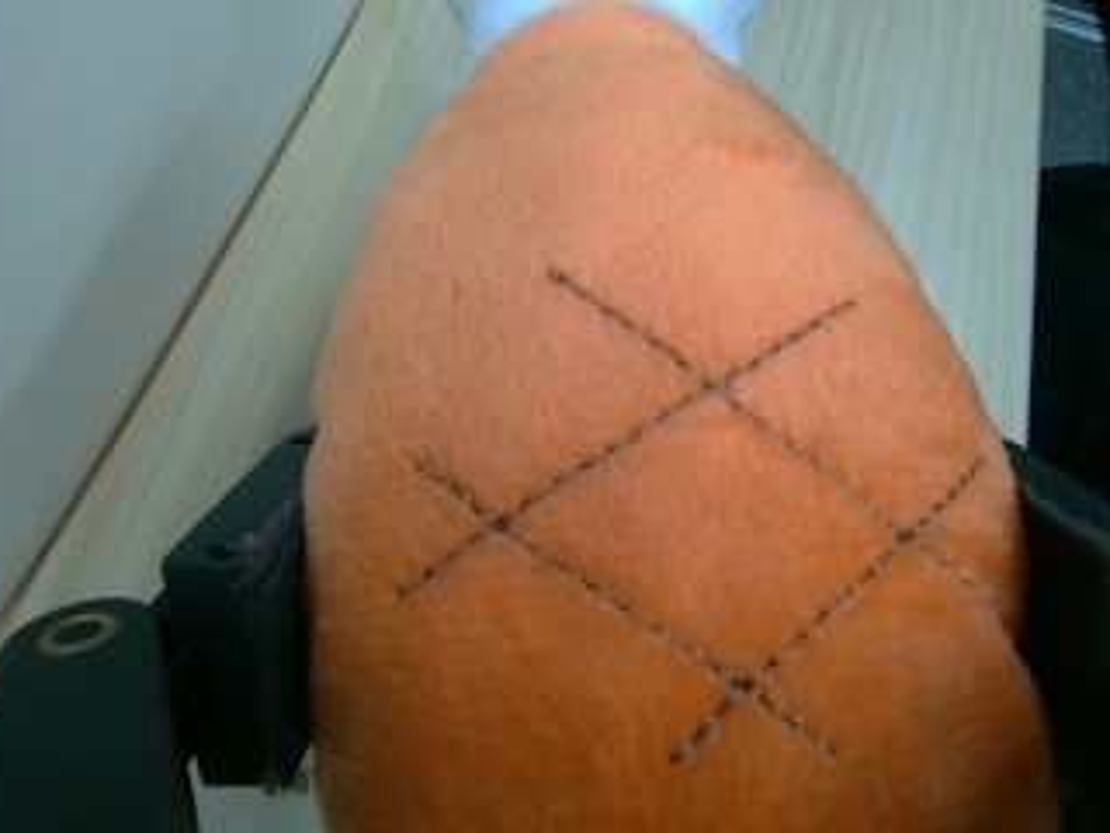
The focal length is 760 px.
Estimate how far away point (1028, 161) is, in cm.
23.3
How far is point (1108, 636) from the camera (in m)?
0.07
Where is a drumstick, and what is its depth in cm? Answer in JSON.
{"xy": [653, 470], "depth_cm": 6.3}
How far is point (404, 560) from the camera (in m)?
0.07
